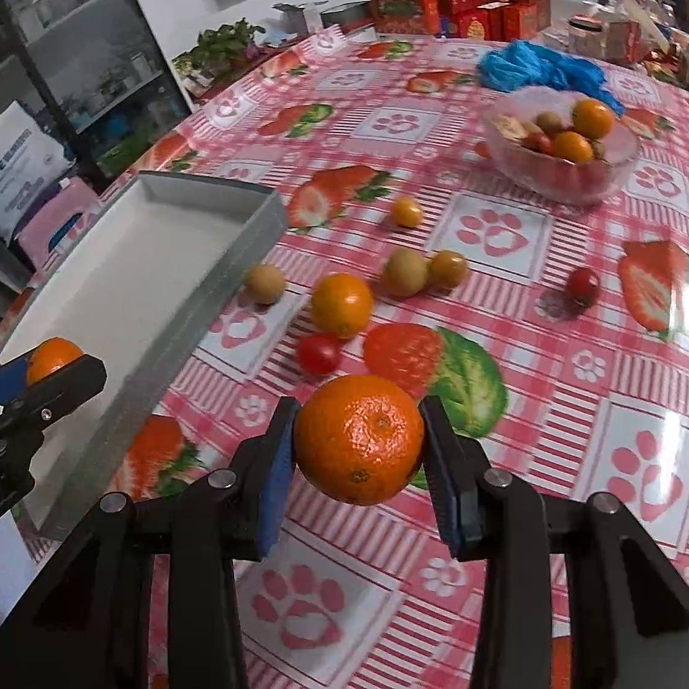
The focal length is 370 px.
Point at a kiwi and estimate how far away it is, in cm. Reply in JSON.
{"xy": [264, 282], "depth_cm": 22.5}
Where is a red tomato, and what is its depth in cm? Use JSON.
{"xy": [319, 352], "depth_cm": 18.9}
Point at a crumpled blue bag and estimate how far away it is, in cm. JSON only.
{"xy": [541, 69], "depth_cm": 34.4}
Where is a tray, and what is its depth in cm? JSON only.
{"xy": [246, 244], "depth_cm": 24.1}
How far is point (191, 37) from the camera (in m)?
1.277
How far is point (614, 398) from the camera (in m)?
0.156
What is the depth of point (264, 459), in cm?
8.3
